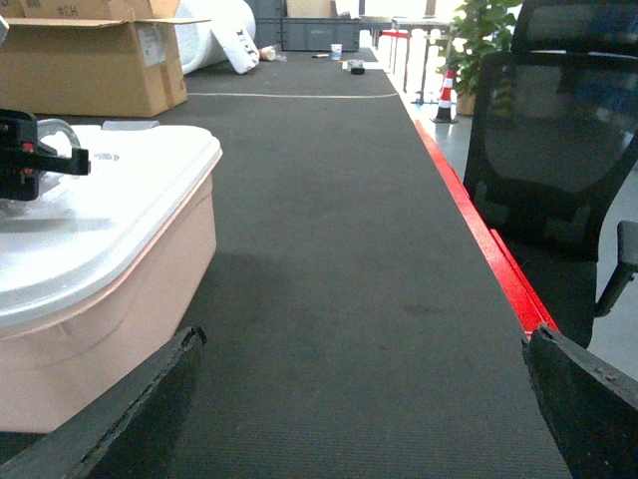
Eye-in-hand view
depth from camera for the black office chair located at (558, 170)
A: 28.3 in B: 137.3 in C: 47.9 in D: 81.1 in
C
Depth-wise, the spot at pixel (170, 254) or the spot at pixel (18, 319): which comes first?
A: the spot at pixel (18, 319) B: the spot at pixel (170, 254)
A
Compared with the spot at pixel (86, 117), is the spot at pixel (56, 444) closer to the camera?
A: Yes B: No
A
